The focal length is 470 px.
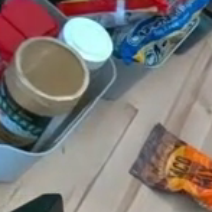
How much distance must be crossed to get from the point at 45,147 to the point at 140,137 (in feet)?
0.460

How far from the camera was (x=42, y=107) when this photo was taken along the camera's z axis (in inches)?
13.86

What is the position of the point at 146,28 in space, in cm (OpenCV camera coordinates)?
(4.0, -7.4, 45.0)

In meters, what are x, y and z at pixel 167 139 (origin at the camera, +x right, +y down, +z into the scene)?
(0.072, 0.038, 0.530)

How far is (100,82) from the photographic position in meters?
0.428

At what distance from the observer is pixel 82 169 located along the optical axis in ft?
1.516

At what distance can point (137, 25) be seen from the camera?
450mm

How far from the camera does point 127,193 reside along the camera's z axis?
0.471 meters

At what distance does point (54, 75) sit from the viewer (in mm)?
359

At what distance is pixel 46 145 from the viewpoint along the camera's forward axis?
0.402 metres

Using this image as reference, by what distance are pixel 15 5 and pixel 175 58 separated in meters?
0.252

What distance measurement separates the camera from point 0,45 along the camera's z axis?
389mm

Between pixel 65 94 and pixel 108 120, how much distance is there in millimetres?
159

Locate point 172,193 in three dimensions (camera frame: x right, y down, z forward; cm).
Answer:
(7.2, 9.5, 49.5)

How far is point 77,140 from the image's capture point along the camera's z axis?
476mm
